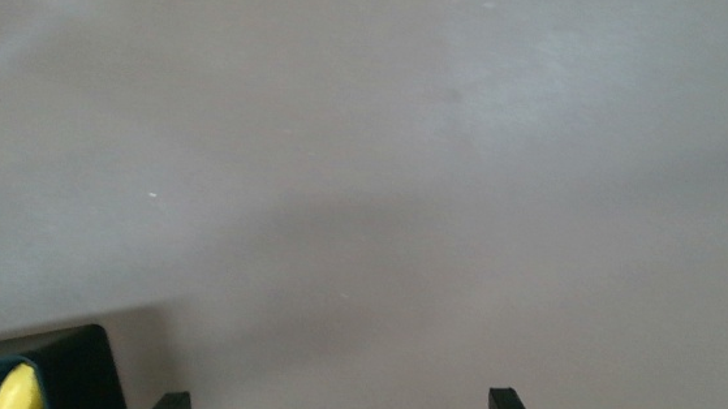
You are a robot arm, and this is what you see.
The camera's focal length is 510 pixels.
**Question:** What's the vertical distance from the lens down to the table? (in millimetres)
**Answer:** The camera is at 442 millimeters.

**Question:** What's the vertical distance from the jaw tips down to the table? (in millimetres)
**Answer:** The drop is 288 millimeters.

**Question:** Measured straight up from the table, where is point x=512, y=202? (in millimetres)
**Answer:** Its height is 0 millimeters.

